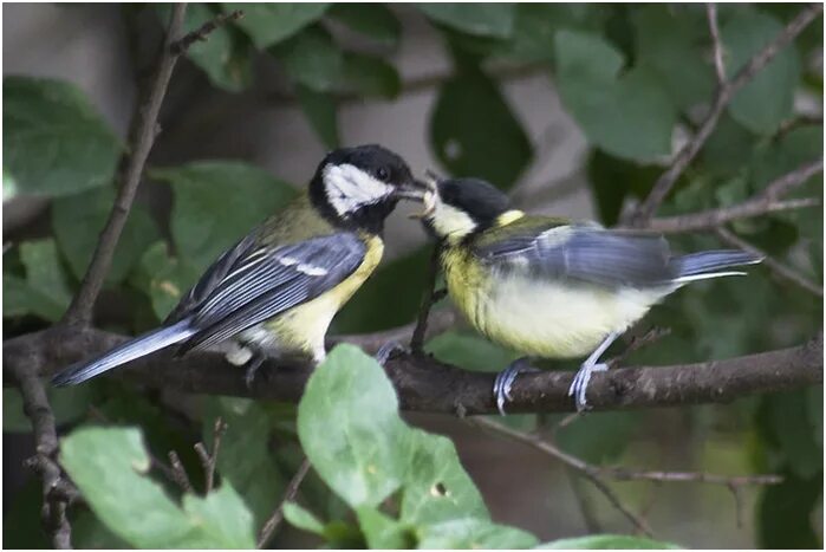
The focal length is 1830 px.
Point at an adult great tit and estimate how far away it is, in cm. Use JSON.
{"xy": [283, 272], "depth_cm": 58.5}
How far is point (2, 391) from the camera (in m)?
0.580
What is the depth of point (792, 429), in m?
0.637
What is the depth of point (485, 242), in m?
0.540
